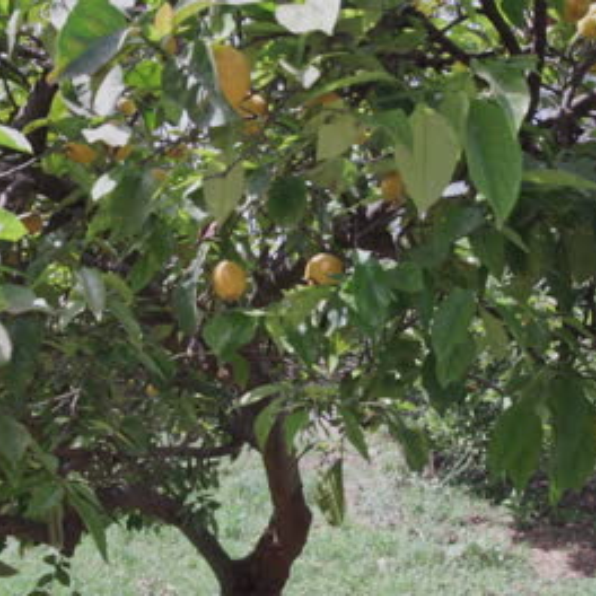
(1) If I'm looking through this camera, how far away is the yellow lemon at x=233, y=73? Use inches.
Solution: The depth is 69.4in.
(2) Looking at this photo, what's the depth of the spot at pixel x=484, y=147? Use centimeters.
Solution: The spot at pixel x=484, y=147 sits about 163.9cm away.
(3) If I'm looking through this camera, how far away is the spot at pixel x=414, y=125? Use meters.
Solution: 1.701m.
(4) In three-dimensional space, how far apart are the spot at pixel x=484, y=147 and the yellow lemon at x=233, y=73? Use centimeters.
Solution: About 30.3cm, straight-line.
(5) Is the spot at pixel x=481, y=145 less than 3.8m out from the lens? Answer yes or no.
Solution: Yes.
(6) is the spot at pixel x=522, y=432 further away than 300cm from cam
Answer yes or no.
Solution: No.
